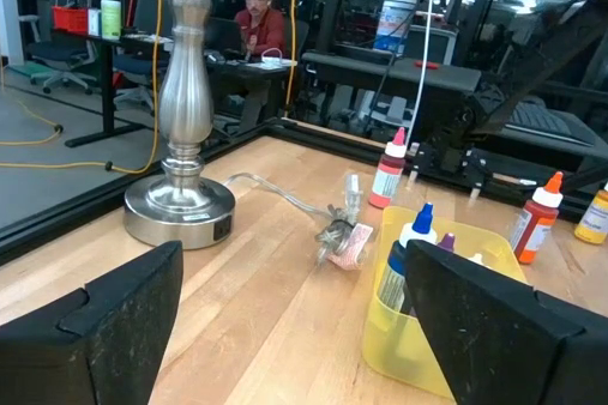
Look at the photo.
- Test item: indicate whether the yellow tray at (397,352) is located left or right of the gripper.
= right
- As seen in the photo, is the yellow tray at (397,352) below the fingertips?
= yes
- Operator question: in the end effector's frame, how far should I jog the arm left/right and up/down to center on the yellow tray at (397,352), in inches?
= right 3.4; down 5.7
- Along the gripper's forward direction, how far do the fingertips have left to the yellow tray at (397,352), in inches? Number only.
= 4.8
